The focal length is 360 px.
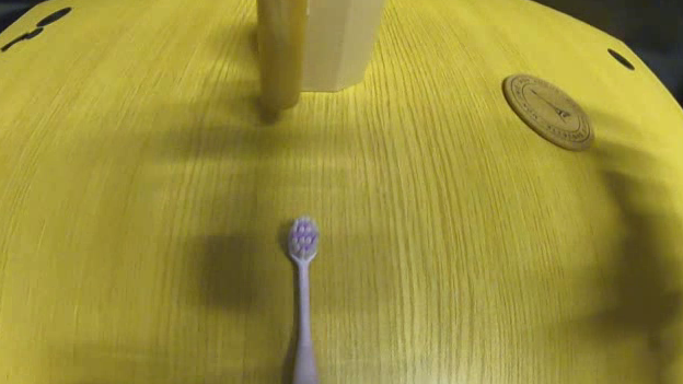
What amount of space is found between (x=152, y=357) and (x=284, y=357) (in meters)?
0.059

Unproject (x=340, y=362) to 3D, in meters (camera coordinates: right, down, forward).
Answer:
(0.001, 0.081, 0.131)

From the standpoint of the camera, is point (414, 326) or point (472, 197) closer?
point (414, 326)

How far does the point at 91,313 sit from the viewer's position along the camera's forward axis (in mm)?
124

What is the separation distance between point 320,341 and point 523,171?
0.171 m

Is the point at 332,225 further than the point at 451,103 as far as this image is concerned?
No

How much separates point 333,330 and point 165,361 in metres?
0.076

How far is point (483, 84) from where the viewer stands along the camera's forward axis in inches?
9.71

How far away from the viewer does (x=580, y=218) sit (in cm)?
19.5

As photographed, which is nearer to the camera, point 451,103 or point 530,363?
point 530,363

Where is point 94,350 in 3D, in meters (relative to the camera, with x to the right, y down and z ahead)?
(-0.113, 0.077, 0.114)

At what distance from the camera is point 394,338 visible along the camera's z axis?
0.140 metres

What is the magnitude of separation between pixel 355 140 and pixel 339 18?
79mm

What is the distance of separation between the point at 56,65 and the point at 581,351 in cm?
46.0

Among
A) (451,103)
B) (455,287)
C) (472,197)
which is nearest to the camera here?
(455,287)

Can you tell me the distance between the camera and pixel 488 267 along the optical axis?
6.49 inches

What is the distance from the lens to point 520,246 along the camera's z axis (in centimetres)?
17.5

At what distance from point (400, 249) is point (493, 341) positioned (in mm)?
70

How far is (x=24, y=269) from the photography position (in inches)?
4.98

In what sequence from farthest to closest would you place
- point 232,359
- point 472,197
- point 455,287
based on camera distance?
1. point 472,197
2. point 455,287
3. point 232,359

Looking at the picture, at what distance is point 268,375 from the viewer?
124 millimetres

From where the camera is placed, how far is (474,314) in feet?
0.494

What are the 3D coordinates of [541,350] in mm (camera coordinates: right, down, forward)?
(108, 87, 144)
